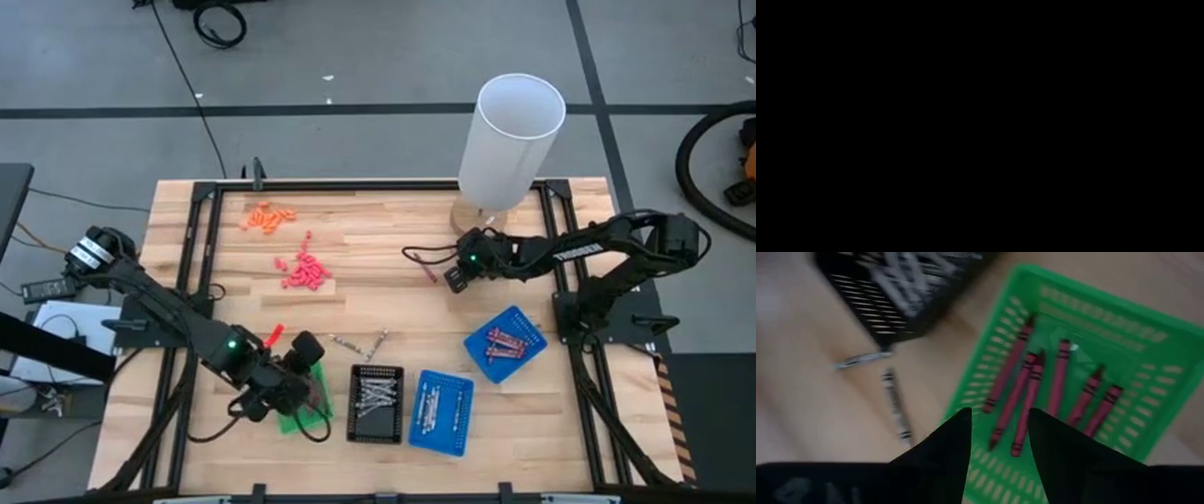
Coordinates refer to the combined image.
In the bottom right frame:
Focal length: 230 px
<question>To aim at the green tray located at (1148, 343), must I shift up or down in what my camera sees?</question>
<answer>up</answer>
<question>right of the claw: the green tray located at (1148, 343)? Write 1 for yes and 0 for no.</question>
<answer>1</answer>
